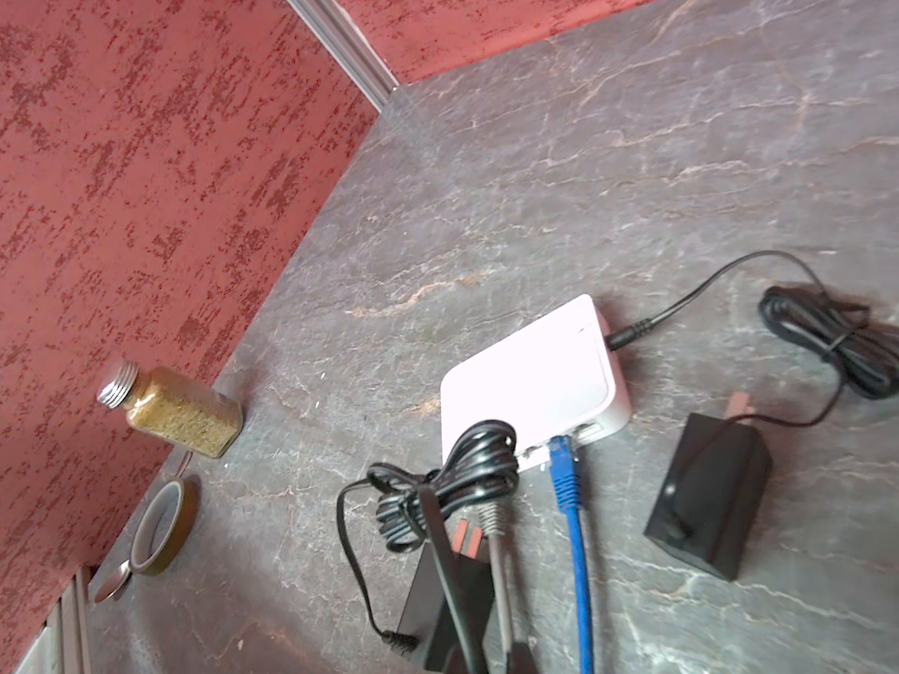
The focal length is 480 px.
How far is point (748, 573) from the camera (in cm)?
18.2
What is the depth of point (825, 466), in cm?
18.2
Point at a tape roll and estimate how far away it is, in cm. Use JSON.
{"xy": [173, 503], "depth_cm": 48.6}
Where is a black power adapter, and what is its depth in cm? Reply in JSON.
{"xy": [720, 463], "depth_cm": 17.0}
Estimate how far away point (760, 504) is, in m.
0.190
